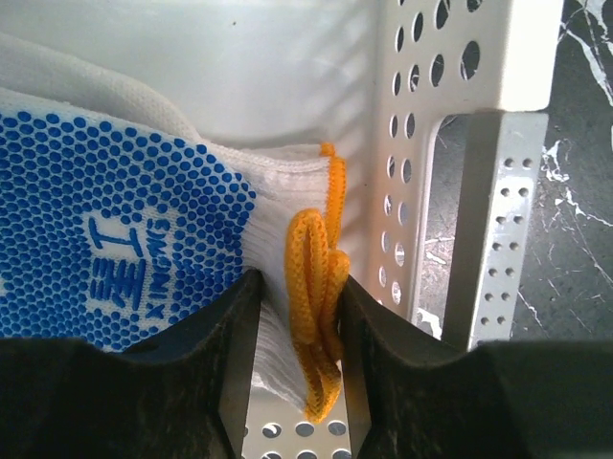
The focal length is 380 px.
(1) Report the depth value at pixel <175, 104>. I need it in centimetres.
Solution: The depth is 15.1 centimetres.
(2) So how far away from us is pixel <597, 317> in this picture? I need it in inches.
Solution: Somewhere near 7.4 inches.
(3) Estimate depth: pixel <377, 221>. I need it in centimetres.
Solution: I'd estimate 16.4 centimetres.
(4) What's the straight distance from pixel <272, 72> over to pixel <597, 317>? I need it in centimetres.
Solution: 19.8 centimetres or so.
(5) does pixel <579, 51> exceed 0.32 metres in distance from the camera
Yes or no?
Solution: no
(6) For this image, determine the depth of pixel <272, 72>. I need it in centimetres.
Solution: That's 15.1 centimetres.
